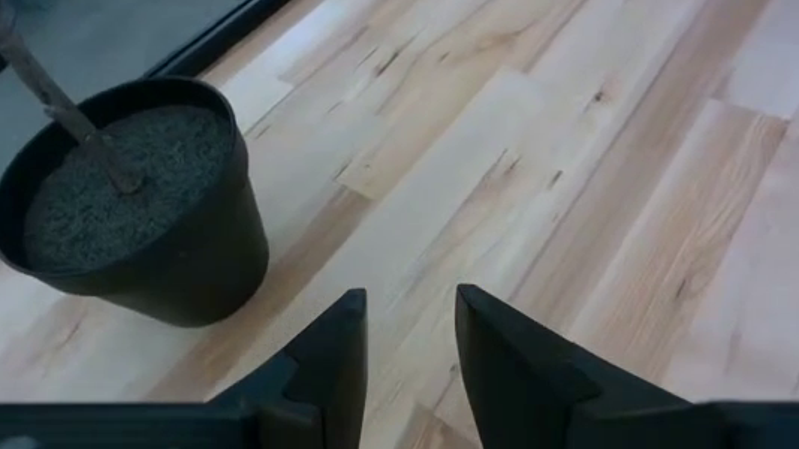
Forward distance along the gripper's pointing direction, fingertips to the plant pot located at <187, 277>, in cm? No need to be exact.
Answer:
The forward distance from the fingertips along the tool axis to the plant pot located at <187, 277> is 11 cm.
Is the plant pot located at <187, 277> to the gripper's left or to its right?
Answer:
The lateral correction needed for the plant pot located at <187, 277> is to the left.
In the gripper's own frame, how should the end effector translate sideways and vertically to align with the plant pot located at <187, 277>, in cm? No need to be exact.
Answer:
The alignment correction needed for the plant pot located at <187, 277> in the end effector's frame is 9 cm to the left and 5 cm down.
